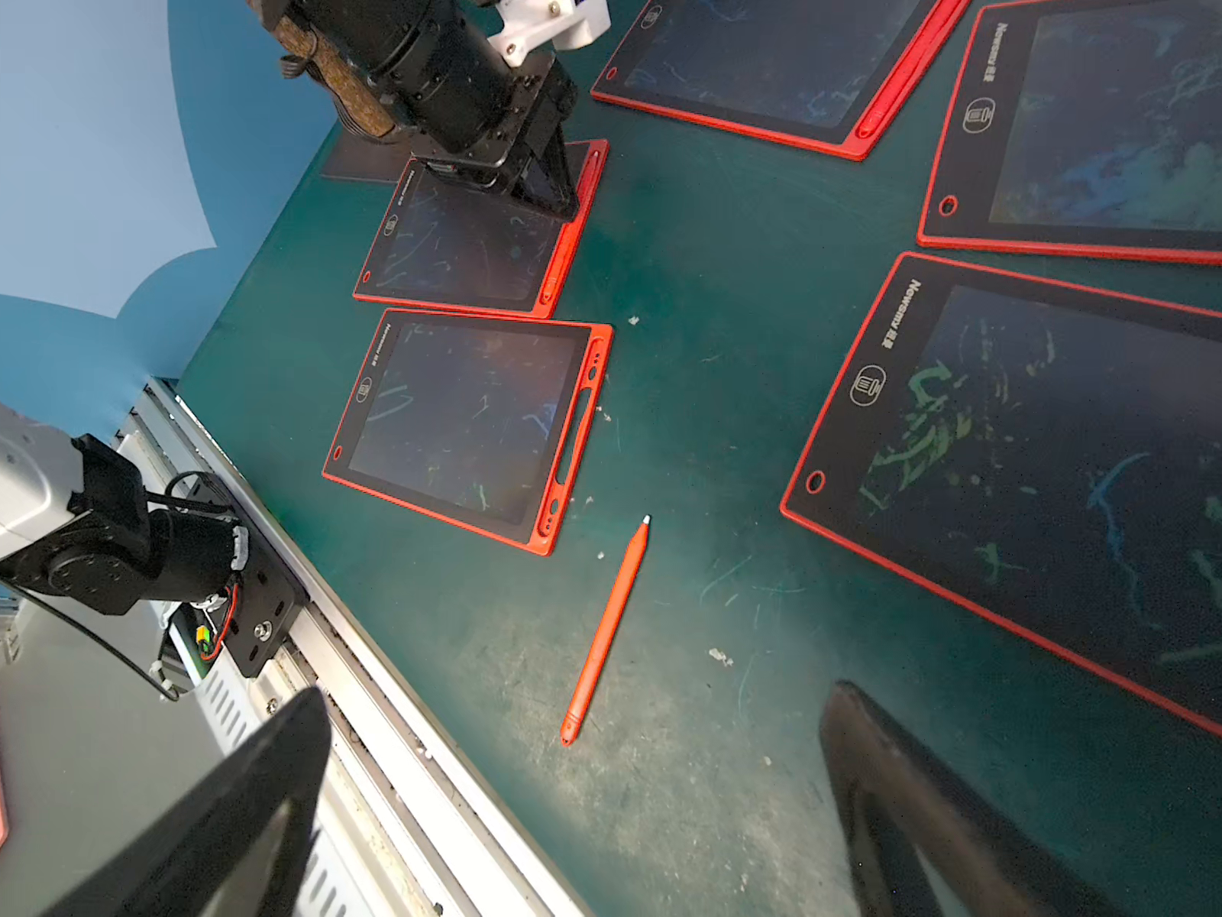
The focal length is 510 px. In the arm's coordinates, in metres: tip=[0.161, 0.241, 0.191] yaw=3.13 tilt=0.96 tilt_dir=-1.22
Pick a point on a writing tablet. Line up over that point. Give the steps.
Writing tablet: at (1049, 453)
Going straight down, the gripper lands at: (737, 692)
Offset right in the picture ≈ 0.141 m
Offset up in the picture ≈ 0.089 m
Picture right, in the arm's axes = (cos(yaw), sin(yaw)) = (cos(3.13), sin(3.13)) = (-1.000, 0.012)
Picture up, in the arm's axes = (-sin(yaw), cos(yaw)) = (-0.012, -1.000)
Move = offset right × picture right + offset up × picture up = 0.141 × (-1.000, 0.012) + 0.089 × (-0.012, -1.000) = (-0.142, -0.087) m
Goal = tip + move = (0.161, 0.241) + (-0.142, -0.087) = (0.019, 0.154) m
Length of the move = √((-0.142)² + (-0.087)²) = 0.167 m
Already lined up (within 0.02 m)? 0.167 ≥ 0.02, so no
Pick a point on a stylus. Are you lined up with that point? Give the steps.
Stylus: at (641, 536)
Going straight down, the gripper lands at: (737, 692)
Offset right in the picture ≈ -0.042 m
Offset up in the picture ≈ 0.073 m
Picture right, in the arm's axes = (cos(yaw), sin(yaw)) = (cos(3.13), sin(3.13)) = (-1.000, 0.012)
Picture up, in the arm's axes = (-sin(yaw), cos(yaw)) = (-0.012, -1.000)
Move = offset right × picture right + offset up × picture up = -0.042 × (-1.000, 0.012) + 0.073 × (-0.012, -1.000) = (0.041, -0.074) m
Goal = tip + move = (0.161, 0.241) + (0.041, -0.074) = (0.202, 0.167) m
Length of the move = √(0.041² + (-0.074)²) = 0.085 m
Lined up (within 0.02 m)? 0.085 ≥ 0.02, so no
